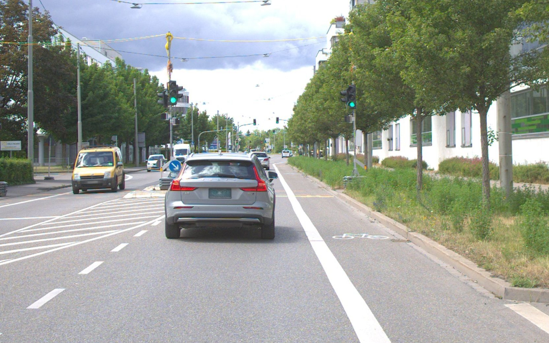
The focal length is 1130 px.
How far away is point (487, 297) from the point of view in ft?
38.2

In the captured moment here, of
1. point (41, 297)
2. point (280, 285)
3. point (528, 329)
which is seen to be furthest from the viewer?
point (280, 285)

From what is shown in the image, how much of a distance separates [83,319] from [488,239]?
8.13 metres

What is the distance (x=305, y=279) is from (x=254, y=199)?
4681mm

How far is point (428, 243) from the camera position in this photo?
705 inches

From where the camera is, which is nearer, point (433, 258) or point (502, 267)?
point (502, 267)

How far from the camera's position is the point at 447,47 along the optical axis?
20.7 metres

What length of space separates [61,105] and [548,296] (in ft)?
181

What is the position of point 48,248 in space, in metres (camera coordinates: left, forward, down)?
(3.51, 17.56, 1.19)

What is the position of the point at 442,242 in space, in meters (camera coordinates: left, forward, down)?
(-2.53, 17.07, 1.07)

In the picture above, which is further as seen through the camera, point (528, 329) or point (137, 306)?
point (137, 306)

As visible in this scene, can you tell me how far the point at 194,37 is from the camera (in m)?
43.2

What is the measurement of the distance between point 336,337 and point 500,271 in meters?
4.25

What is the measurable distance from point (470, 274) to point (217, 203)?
5182mm

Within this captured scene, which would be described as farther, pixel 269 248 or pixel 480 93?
pixel 480 93

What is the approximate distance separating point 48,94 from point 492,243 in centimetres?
5186

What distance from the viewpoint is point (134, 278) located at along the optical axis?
1326cm

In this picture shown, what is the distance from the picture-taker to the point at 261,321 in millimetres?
10117

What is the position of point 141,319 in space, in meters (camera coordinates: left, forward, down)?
(1.20, 10.13, 1.32)

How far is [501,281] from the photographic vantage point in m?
12.2

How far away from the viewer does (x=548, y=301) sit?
1116 cm

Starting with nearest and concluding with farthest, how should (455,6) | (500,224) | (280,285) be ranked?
1. (280,285)
2. (500,224)
3. (455,6)

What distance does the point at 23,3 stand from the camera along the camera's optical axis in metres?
65.2
